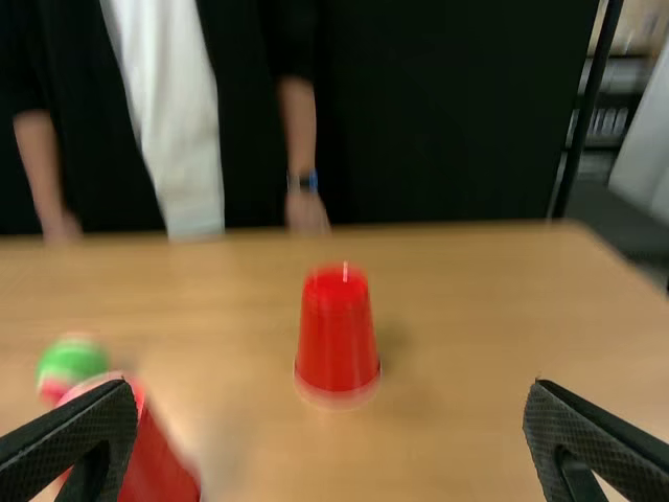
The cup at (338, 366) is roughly 0.073 metres across.
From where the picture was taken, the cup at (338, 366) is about 0.399 metres away.
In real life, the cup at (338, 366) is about 0.138 metres long.
